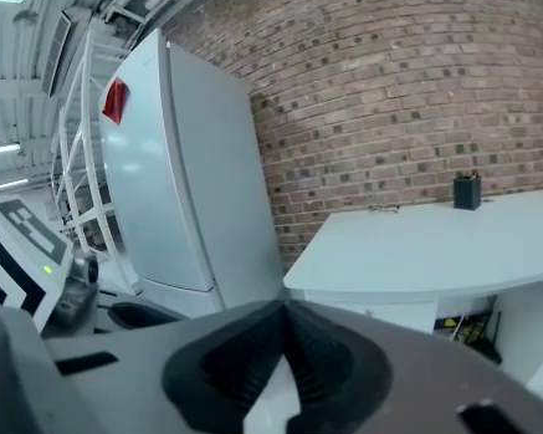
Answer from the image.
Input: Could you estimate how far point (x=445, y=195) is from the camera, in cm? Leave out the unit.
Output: 65.0
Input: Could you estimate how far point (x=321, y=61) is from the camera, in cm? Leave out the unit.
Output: 72.0
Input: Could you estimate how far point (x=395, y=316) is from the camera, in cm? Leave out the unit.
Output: 36.7
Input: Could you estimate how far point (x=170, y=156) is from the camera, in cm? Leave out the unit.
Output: 46.7
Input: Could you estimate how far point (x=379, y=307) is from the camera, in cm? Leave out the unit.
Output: 38.0
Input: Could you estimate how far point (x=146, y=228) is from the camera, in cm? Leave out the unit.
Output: 59.5
